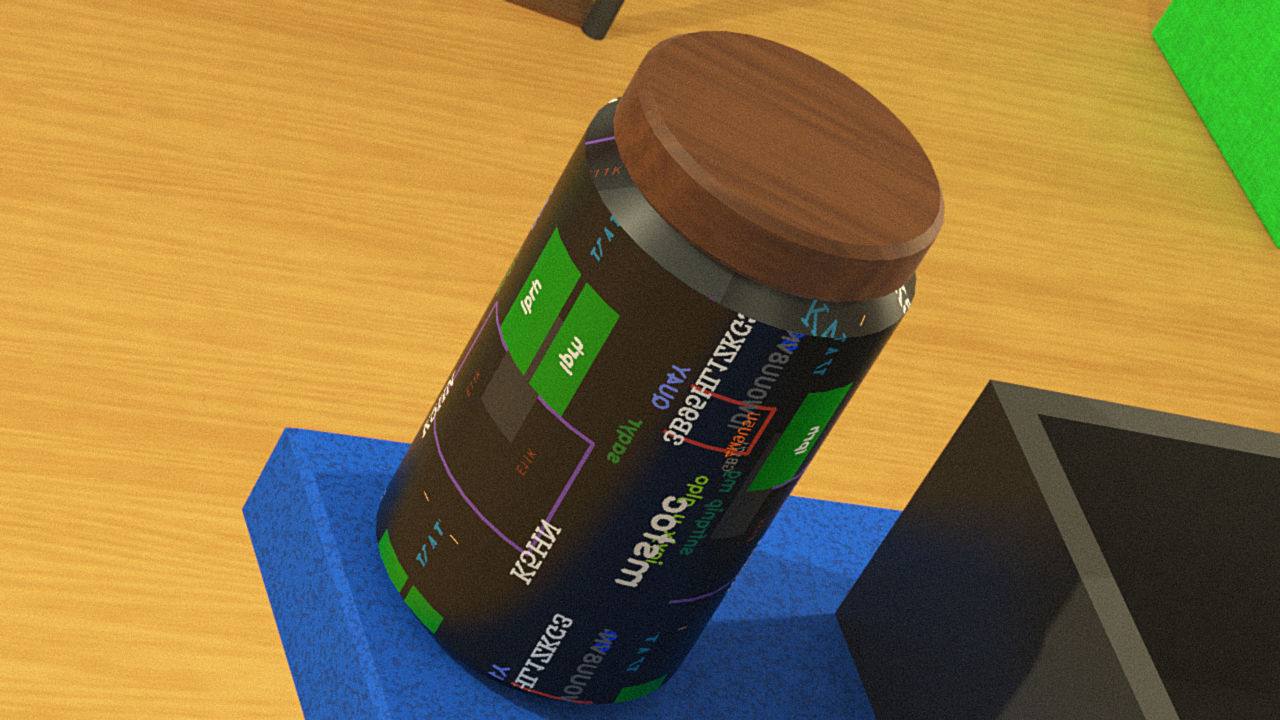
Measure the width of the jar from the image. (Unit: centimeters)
7.3 cm.
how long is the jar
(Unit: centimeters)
14.5 cm.
